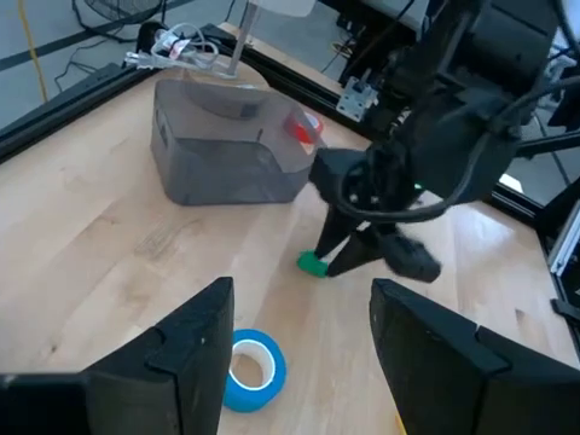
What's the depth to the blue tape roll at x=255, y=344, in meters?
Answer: around 0.336 metres
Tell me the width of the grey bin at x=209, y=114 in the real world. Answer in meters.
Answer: around 0.212 metres
